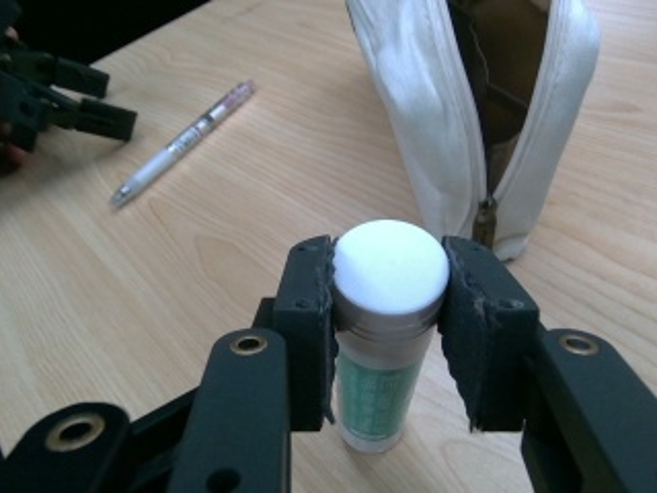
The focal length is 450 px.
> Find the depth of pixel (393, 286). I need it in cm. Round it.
About 9 cm.
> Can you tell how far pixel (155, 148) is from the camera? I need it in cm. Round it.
34 cm, roughly.
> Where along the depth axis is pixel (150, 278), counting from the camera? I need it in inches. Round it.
I'd say 10 in.
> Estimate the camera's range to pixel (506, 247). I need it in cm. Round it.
I'd estimate 19 cm.
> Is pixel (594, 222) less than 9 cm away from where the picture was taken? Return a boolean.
false
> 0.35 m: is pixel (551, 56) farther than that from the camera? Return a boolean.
false
